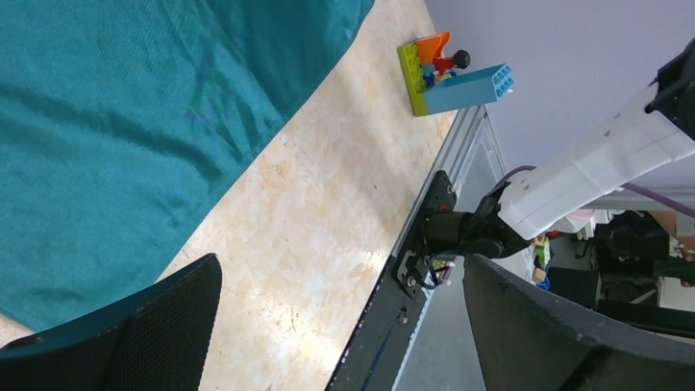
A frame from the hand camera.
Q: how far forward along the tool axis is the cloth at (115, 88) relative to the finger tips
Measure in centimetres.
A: Around 16.4 cm.
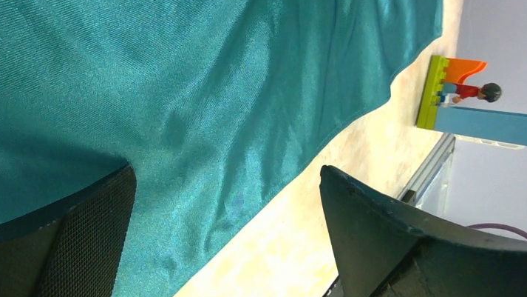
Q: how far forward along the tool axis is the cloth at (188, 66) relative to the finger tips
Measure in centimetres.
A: Around 4.7 cm.
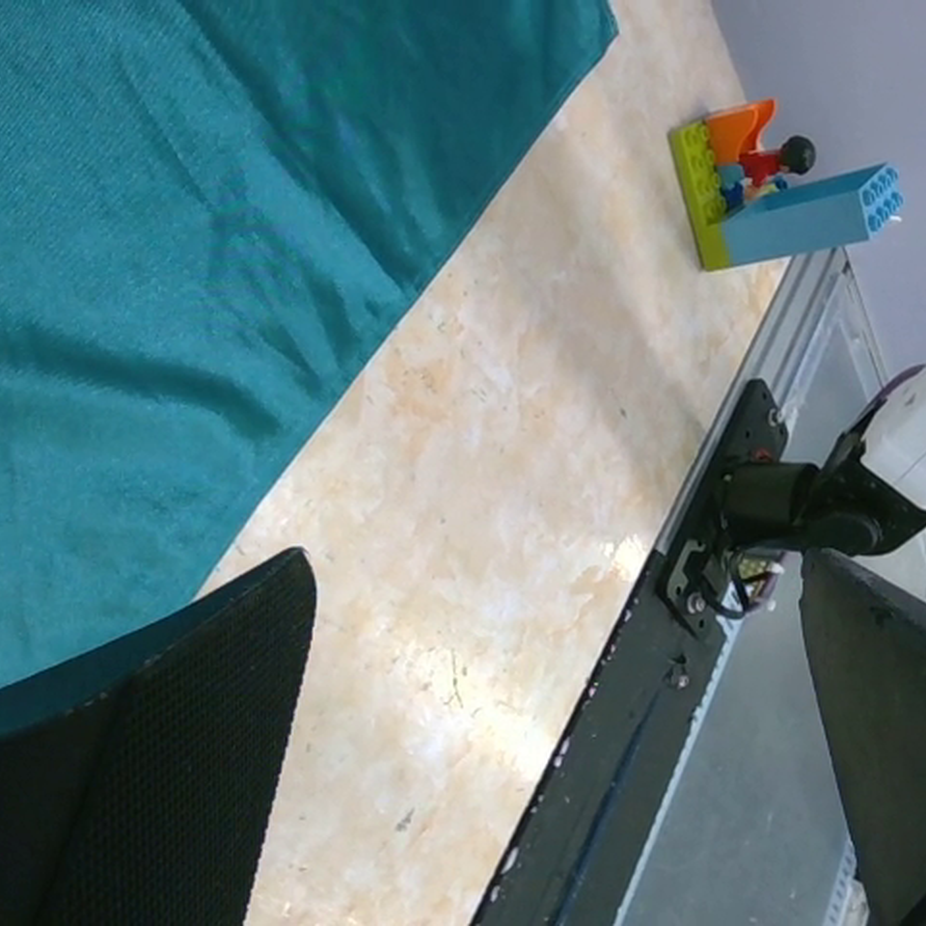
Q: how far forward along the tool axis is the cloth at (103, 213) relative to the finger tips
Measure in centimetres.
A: Around 16.5 cm.
